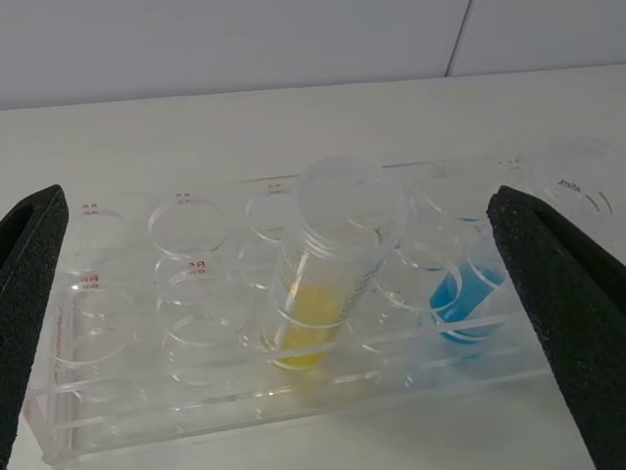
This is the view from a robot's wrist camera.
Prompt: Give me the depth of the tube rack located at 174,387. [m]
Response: I'd say 0.229m.

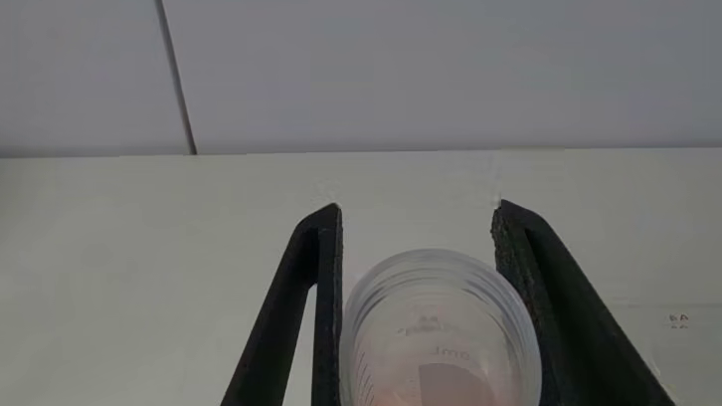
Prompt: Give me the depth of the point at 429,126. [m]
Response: I'd say 0.378m.

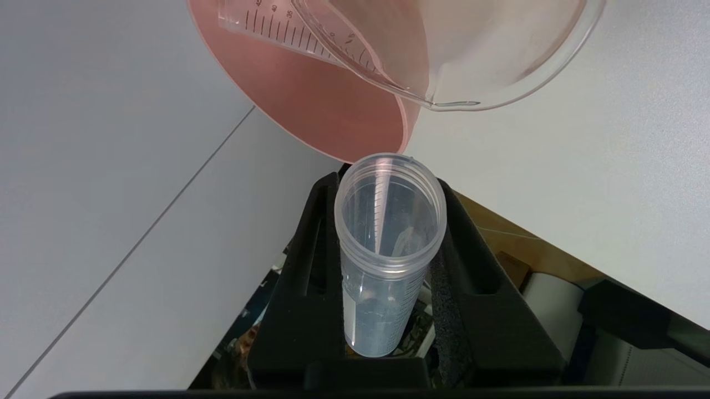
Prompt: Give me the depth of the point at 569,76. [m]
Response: I'd say 0.196m.

